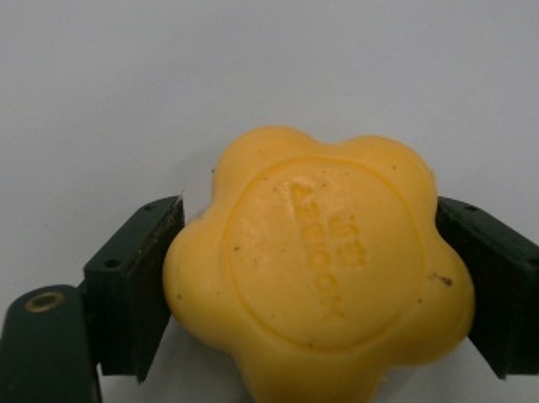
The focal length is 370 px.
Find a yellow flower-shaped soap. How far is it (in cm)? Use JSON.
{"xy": [319, 271], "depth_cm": 6.4}
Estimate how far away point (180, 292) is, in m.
0.068
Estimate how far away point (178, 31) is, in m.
0.135
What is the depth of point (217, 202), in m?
0.073
